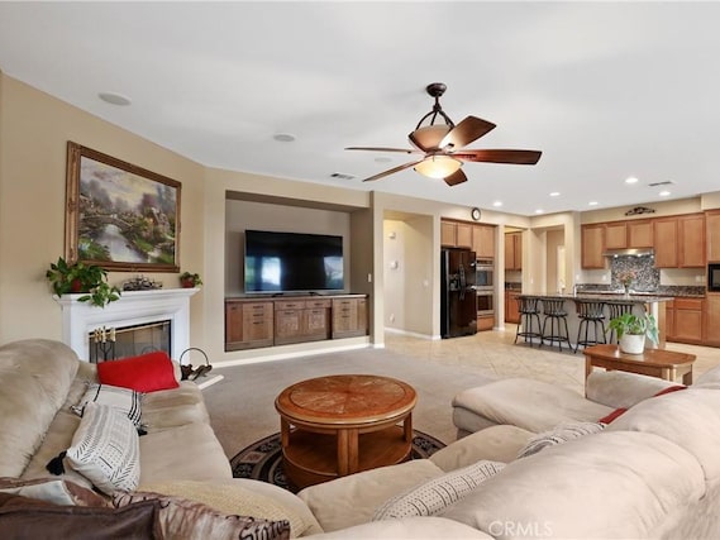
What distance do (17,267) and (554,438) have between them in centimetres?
343

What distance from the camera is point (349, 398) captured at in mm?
2303

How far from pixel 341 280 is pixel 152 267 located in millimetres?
2882

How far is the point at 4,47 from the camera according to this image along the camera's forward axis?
7.72ft

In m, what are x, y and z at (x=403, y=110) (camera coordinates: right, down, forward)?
(0.36, -1.31, 3.03)

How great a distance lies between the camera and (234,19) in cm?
203

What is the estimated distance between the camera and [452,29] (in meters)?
2.02

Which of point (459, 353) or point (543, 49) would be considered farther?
point (459, 353)

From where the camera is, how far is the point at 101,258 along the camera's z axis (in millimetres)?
3415

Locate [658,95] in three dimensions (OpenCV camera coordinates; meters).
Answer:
(2.26, -1.32, 2.71)

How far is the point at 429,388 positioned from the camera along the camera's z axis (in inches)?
154

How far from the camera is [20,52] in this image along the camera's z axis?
7.88 ft

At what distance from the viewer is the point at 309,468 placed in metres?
2.05

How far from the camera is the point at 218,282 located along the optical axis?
16.3 ft

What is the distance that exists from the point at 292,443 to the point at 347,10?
8.24 feet

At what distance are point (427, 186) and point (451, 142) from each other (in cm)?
332

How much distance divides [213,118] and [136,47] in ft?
3.43

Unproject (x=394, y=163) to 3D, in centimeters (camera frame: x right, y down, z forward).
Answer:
(42, -130, 451)

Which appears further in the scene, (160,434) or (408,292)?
(408,292)

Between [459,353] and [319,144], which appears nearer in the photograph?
[319,144]

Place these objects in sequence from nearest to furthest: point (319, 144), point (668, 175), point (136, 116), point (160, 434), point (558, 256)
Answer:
point (160, 434) → point (136, 116) → point (319, 144) → point (668, 175) → point (558, 256)

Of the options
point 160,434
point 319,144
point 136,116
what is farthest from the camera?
point 319,144

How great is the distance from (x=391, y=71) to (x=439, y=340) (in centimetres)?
520
